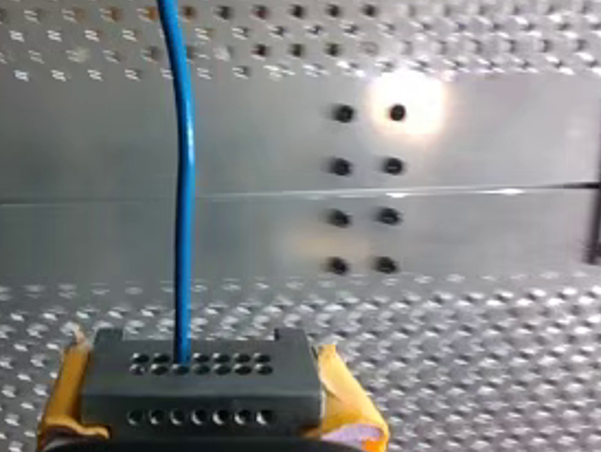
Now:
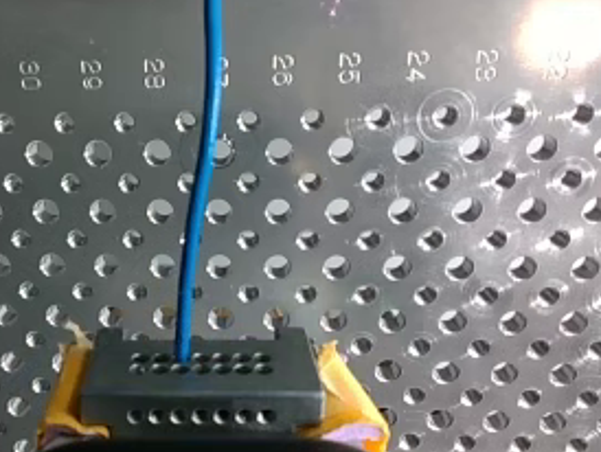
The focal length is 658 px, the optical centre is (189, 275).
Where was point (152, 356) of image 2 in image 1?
on the gripper
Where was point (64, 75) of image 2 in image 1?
out of view
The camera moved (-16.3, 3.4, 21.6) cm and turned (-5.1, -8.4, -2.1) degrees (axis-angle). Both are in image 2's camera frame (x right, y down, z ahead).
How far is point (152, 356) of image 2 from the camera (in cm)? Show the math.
Same point in image 1: it moves with the camera, so can't triangulate
Depth ≈ 11.7 cm
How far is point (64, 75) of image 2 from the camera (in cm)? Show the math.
Same point in image 1: out of view, so can't triangulate
Depth ≈ 21.0 cm
